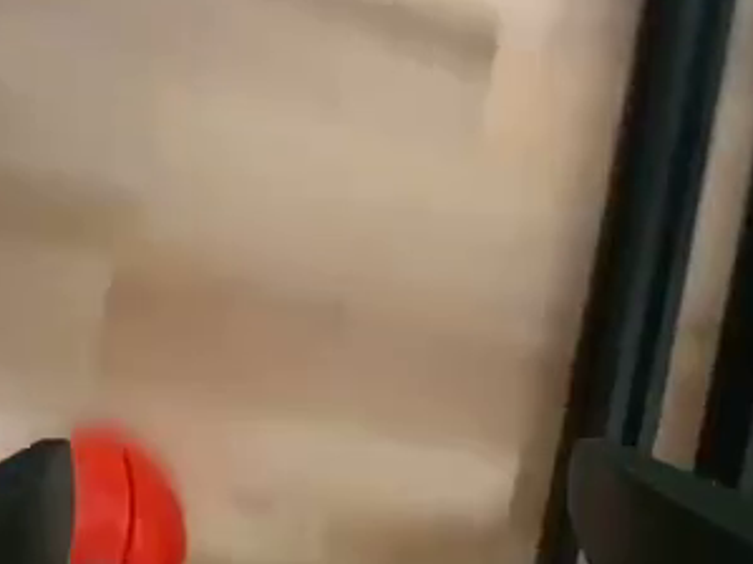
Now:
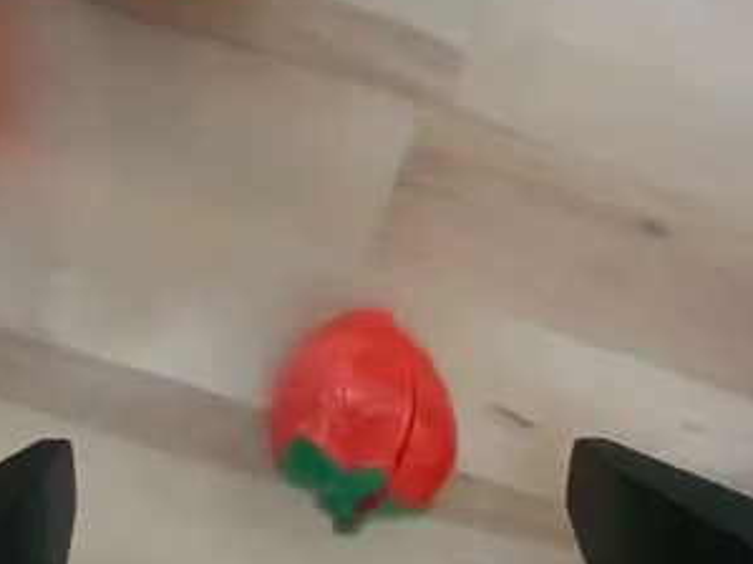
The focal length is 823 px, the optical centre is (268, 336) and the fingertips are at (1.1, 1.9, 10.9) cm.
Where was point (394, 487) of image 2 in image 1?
out of view
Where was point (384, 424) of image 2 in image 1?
[105, 531]
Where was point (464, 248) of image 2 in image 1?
[177, 356]
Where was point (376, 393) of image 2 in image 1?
[96, 503]
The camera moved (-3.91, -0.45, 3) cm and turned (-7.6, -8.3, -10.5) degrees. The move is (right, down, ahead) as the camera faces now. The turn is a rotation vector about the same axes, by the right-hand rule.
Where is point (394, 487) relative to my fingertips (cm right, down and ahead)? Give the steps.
Match in image 1: out of view, so can't triangulate
Depth by eye ≈ 17.7 cm
Right of the camera = (x − centre x) × depth ÷ focal length = (394 − 268) × 17.7 ÷ 823 = 2.7 cm
Down from the camera = (y − centre y) × depth ÷ focal length = (487 − 336) × 17.7 ÷ 823 = 3.2 cm
From the fingertips = (right, down, depth) − fingertips = (2.7, 3.2, 17.7) − (1.1, 1.9, 10.9) = (1.6, 1.3, 6.8) cm
Between the fingers? no
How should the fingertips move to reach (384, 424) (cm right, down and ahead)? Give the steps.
Match in image 1: (105, 531)
Lens distortion: small
Corrected for the turn = (105, 531) rotated by (7.6, 8.3, 10.5) degrees = (206, 396)
Shift in x = 206 − 384 = -178 px
Pixels from centre = 206 − 268 = -62 px
Depth = (focal length × move right − pixels from centre × move ahead) ÷ shift = (823 × (-3.91) − (-62) × 3) ÷ (-178) = (-3217.93 − (-186)) ÷ (-178) = -3031.93 ÷ (-178) = 17.0 cm
Right of the camera = (x − centre x) × depth ÷ focal length = (384 − 268) × 17.0 ÷ 823 = 2.4 cm
Down from the camera = (y − centre y) × depth ÷ focal length = (424 − 336) × 17.0 ÷ 823 = 1.8 cm
From the fingertips = (right, down, depth) − fingertips = (2.4, 1.8, 17.0) − (1.1, 1.9, 10.9) = (1.3, -0.1, 6.1) cm
Between the fingers? no
